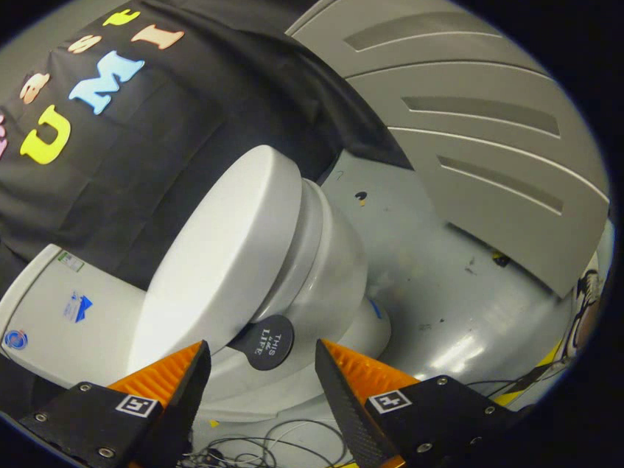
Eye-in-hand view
Can you see a grey floor? Yes or no? -> yes
